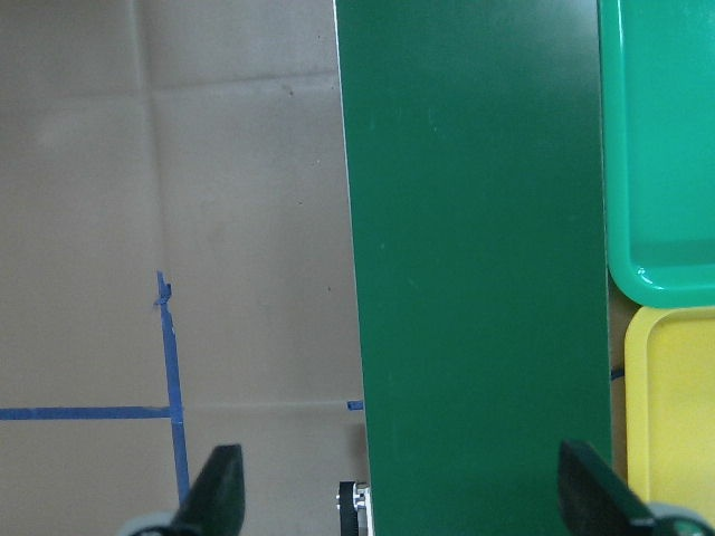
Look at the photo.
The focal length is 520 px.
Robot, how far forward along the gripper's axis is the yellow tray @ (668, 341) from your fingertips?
about 21 cm

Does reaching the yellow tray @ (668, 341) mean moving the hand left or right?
right

